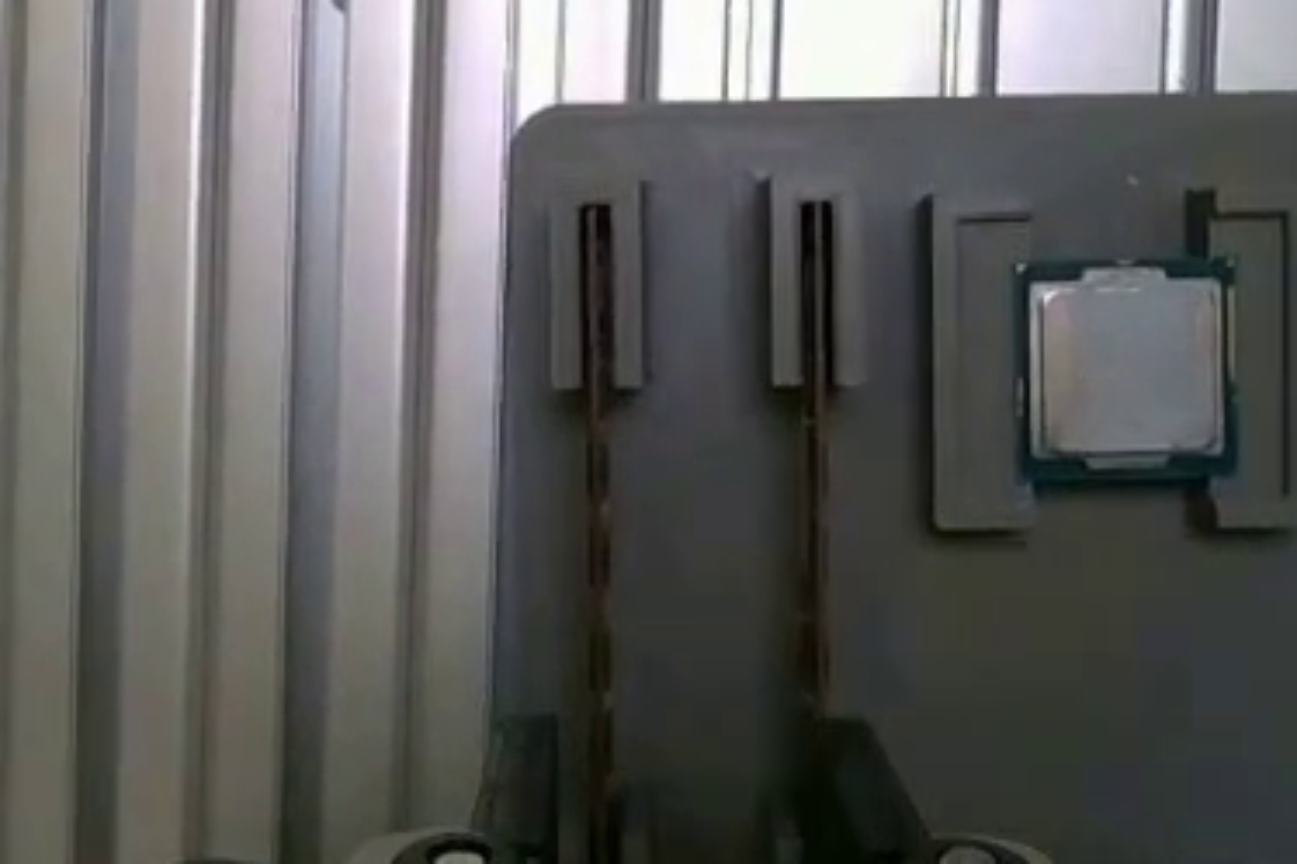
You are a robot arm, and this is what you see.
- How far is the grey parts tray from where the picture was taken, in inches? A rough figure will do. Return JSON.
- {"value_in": 10}
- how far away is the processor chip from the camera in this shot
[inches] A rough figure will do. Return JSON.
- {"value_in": 9}
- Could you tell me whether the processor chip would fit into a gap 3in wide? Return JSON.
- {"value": true}
